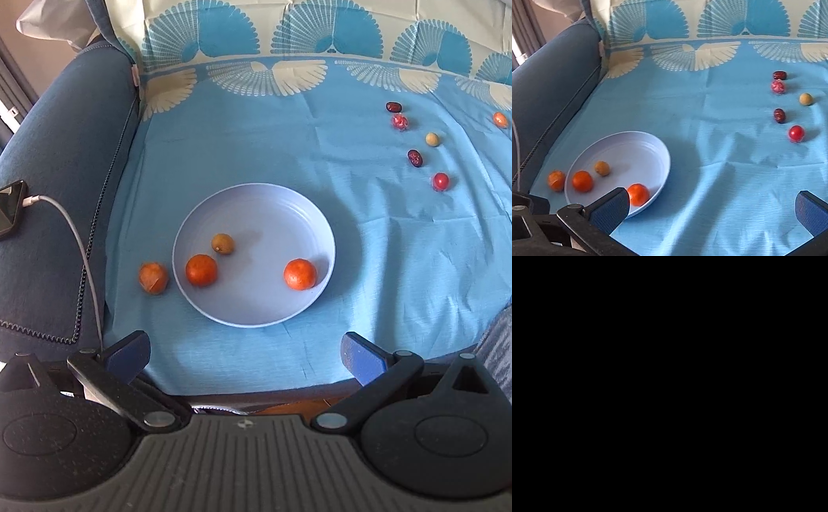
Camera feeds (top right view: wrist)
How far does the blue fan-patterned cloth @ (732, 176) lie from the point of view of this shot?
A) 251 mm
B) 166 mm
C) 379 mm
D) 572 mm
C
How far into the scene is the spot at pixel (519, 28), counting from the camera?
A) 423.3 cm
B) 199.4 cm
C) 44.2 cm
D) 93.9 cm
D
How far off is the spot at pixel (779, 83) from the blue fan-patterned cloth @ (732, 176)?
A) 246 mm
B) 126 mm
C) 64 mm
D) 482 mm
A
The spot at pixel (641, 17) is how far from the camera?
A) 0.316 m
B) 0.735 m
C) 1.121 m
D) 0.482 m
B
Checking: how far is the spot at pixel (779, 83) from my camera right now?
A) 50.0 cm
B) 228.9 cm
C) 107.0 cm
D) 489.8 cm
A
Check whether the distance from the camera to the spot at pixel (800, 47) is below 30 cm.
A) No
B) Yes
A
